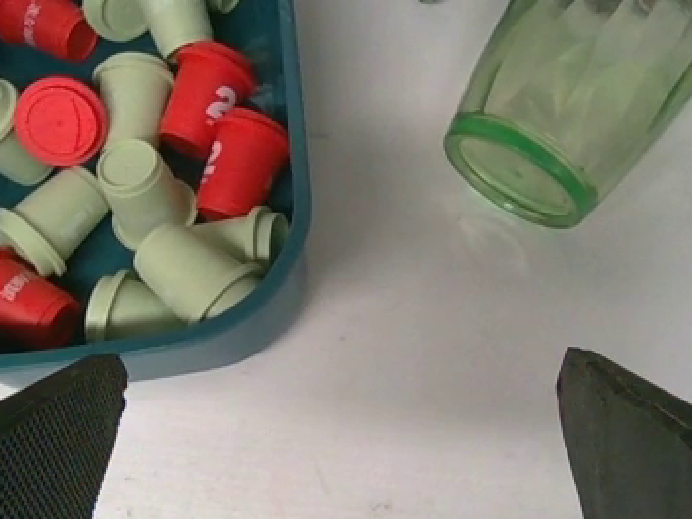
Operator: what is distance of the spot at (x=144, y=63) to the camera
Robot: It's roughly 12.9 in from the lens.
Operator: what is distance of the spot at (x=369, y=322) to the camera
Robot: It's roughly 12.0 in from the lens.
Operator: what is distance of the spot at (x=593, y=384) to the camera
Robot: It's roughly 5.1 in from the lens.
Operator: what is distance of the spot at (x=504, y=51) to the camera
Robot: It's roughly 11.1 in from the lens.
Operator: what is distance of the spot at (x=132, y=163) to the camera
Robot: It's roughly 11.7 in from the lens.
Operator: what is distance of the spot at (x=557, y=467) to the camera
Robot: It's roughly 10.8 in from the lens.
